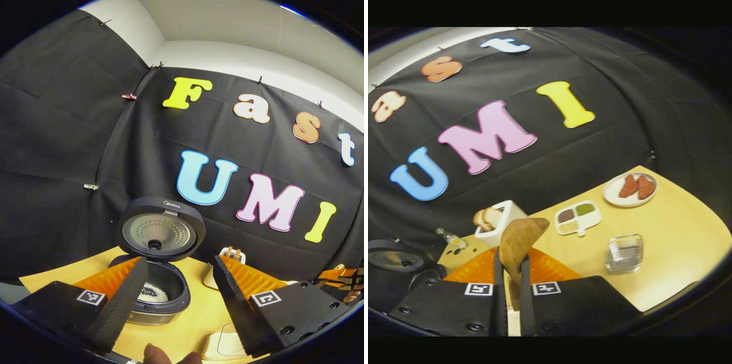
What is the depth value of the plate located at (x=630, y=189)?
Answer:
53.5cm.
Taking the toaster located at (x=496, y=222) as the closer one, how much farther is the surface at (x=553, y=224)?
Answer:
10.8cm.
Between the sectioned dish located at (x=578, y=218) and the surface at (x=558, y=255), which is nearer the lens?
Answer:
The surface at (x=558, y=255).
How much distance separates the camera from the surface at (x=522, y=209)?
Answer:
82.1cm.
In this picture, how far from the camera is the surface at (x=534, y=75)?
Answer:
57.1cm.
